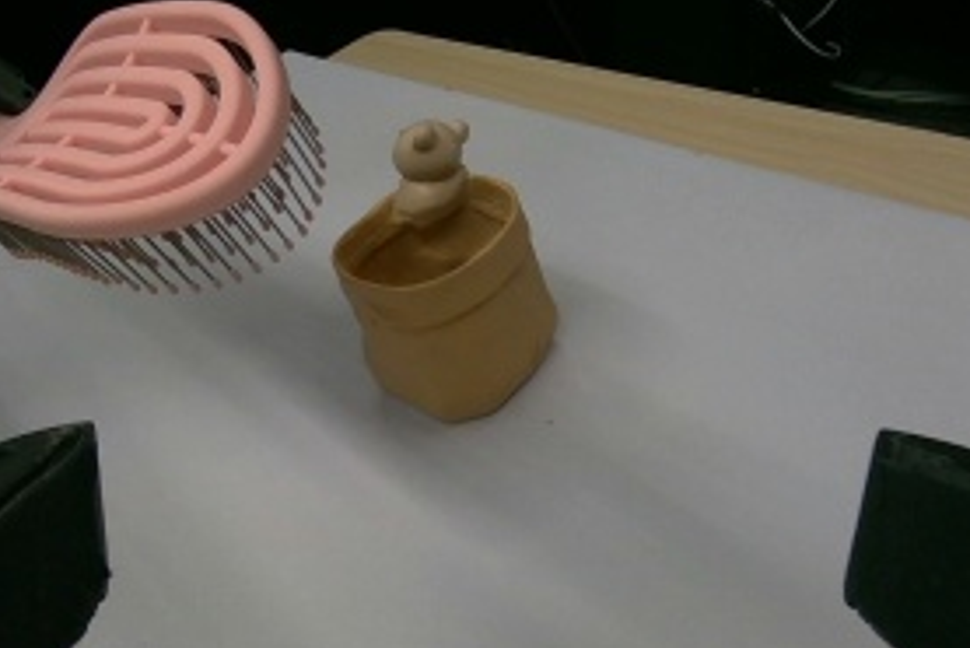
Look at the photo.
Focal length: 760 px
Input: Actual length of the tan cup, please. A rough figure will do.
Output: 12cm
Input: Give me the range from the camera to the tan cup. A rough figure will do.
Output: 27cm
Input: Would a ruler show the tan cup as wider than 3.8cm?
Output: yes
